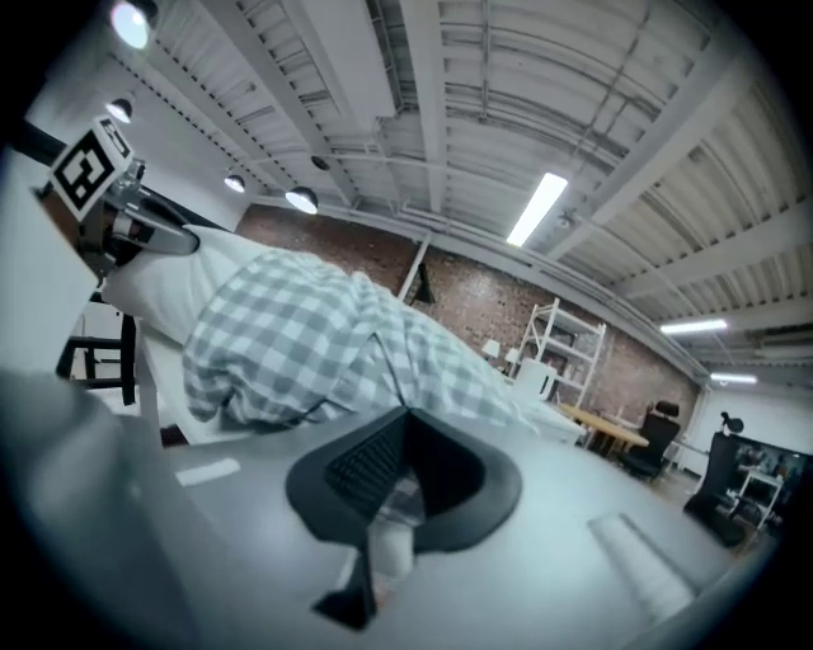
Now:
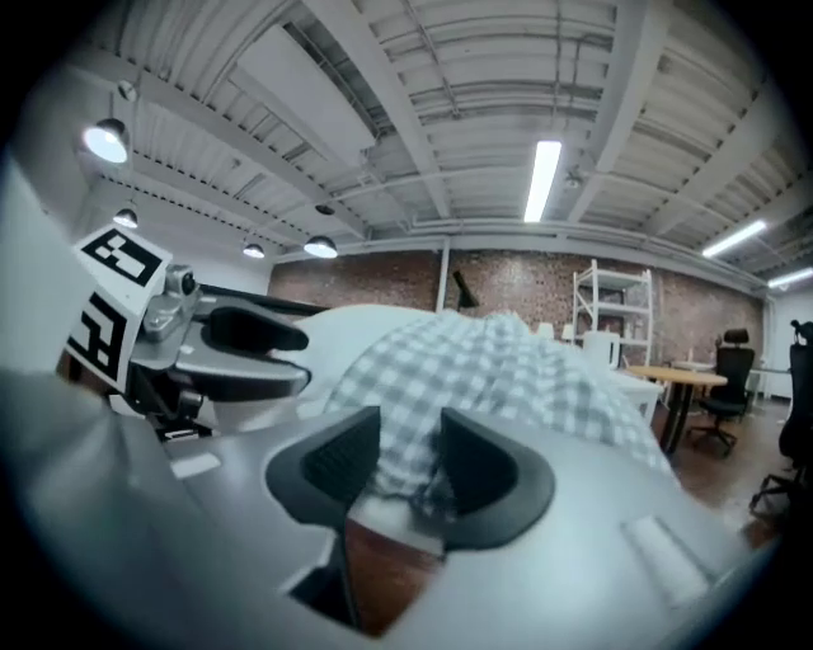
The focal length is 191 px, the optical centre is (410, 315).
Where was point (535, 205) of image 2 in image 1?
[522, 230]
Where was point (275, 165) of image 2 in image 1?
[288, 103]
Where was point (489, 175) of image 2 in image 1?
[490, 188]
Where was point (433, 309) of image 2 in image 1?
[395, 294]
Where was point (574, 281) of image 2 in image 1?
[533, 312]
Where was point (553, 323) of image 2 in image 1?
[501, 343]
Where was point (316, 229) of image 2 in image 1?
[306, 180]
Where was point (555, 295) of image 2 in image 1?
[512, 319]
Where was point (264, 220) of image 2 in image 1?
[257, 154]
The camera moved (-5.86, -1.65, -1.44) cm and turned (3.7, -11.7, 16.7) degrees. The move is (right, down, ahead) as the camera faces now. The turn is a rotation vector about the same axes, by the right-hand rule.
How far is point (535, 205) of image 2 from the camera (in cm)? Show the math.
Match in image 1: (522, 230)
Lens distortion: too large to triangulate
Estimated depth ~ 165.9 cm
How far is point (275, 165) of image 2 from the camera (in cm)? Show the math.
Match in image 1: (288, 103)
Lens distortion: too large to triangulate
Estimated depth ~ 183.2 cm
